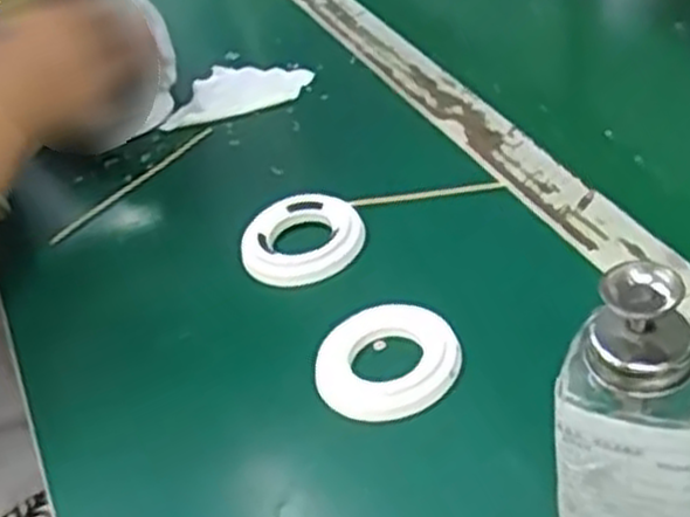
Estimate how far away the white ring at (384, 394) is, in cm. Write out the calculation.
Edge pixels: (315, 361), (462, 361)
True span: about 7.4 cm
Span in the image = 462 - 315 = 147 px
Focal length: about 930 px
Depth = focal length * true span / span in the image = 930 * 7.4 / 147 = 46.8 cm
